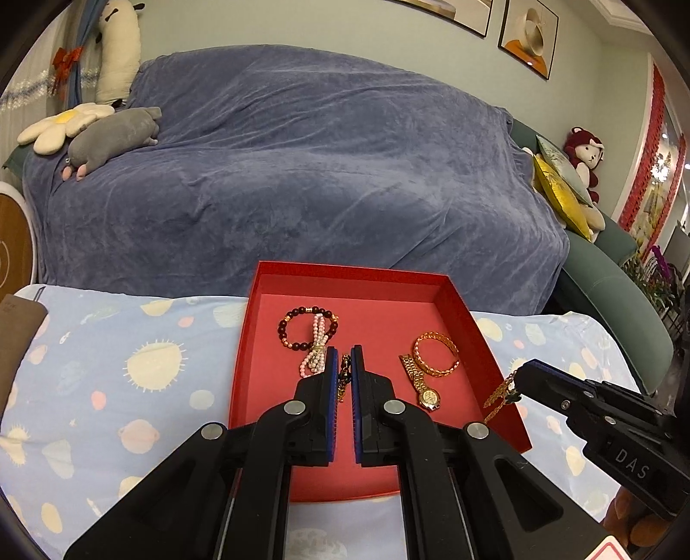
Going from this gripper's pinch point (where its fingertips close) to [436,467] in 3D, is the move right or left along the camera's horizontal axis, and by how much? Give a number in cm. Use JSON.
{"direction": "right", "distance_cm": 2.2}

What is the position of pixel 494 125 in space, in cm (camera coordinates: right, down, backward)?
(81.8, -90.5, -110.1)

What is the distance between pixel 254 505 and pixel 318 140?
102.6cm

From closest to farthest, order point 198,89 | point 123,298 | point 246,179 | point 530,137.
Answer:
point 123,298, point 246,179, point 198,89, point 530,137

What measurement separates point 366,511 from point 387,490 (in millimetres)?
26

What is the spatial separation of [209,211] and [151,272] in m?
0.279

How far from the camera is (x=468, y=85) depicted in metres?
1.091

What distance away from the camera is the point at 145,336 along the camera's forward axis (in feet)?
0.735

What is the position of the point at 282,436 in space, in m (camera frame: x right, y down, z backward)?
(-0.018, 0.040, -0.064)

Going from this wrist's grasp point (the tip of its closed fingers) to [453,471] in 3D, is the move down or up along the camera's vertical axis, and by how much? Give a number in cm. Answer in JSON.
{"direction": "down", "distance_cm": 2.0}

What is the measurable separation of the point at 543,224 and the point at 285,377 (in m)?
1.163

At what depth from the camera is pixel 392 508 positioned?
6.20 inches

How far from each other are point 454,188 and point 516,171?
599mm

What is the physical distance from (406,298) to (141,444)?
0.344m

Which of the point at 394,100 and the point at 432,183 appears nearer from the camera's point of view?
the point at 432,183

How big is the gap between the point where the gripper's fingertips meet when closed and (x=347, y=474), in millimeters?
122

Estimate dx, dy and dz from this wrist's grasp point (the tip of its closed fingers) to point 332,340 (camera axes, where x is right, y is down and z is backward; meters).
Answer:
(-0.015, 0.020, -0.153)

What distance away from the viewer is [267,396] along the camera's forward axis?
8.64 inches

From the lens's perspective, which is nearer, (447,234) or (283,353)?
(283,353)

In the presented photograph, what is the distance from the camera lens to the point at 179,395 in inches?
7.63

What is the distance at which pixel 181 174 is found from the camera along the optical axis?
0.586 m

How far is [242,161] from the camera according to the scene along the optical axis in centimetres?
69.7

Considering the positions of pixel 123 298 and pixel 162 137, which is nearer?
pixel 123 298

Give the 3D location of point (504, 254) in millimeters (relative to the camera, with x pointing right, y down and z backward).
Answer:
(549, -121, -810)

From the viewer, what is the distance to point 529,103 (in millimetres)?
1141

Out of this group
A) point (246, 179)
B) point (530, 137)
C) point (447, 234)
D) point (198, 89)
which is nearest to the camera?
point (246, 179)

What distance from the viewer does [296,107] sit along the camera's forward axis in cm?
83.2
